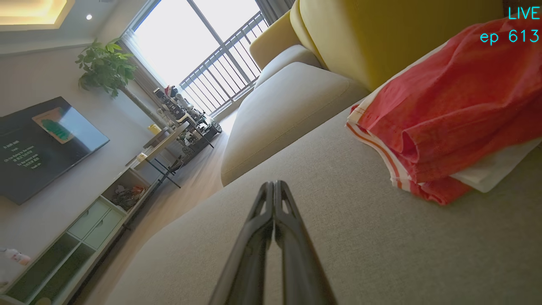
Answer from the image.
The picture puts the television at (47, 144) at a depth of 2.1 m.
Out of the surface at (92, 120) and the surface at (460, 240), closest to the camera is the surface at (460, 240).
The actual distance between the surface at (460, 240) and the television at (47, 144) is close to 3.1 m.
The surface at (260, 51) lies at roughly 2.6 m from the camera.
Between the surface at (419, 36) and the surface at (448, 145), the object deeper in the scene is the surface at (419, 36).
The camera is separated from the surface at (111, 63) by 2.8 m.
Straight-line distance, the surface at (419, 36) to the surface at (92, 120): 3.4 m.
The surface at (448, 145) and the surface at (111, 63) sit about 3.7 m from each other.
